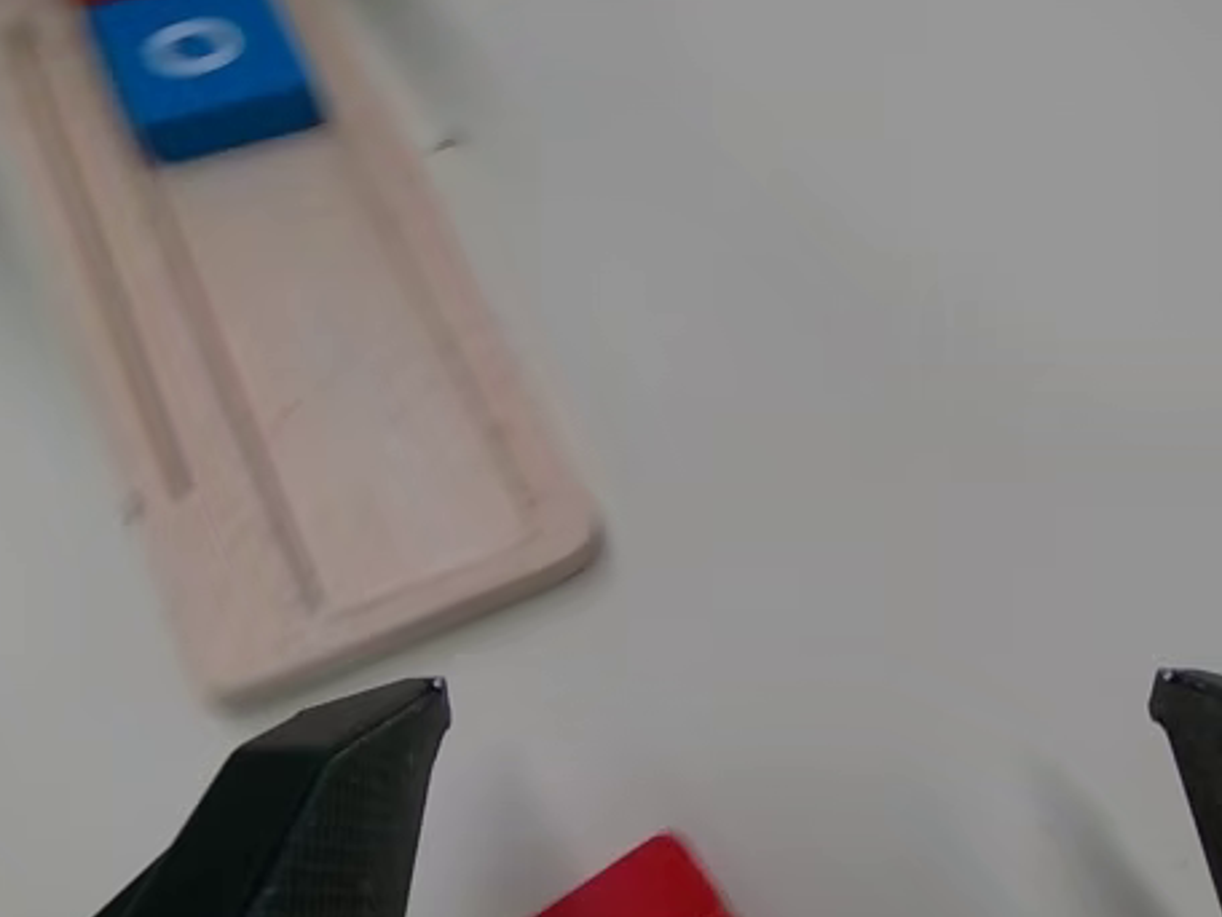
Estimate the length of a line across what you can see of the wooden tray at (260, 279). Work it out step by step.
Real size ≈ 5.9 cm
Edge pixels: (86, 343), (442, 214)
Size in pixels = √((442 − 86)² + (343 − 214)²) = 379 px
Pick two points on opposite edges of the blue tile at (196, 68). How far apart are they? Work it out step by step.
Real size ≈ 2.9 cm
Edge pixels: (116, 89), (293, 43)
Size in pixels = √((293 − 116)² + (89 − 43)²) = 183 px
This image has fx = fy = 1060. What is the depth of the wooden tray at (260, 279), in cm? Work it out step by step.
Depth = focal length × real size / size in pixels = 1060 × 5.9 / 379 = 16.5 cm
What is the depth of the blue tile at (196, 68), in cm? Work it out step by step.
Depth = focal length × real size / size in pixels = 1060 × 2.9 / 183 = 16.8 cm
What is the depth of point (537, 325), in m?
0.173
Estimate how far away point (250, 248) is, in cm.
16.9
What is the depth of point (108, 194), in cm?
17.0
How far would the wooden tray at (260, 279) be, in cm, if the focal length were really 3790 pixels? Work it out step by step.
Depth = focal length × real size / size in pixels = 3790 × 5.9 / 379 = 59.0 cm
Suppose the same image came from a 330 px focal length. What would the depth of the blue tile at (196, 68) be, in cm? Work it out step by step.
Depth = focal length × real size / size in pixels = 330 × 2.9 / 183 = 5.2 cm
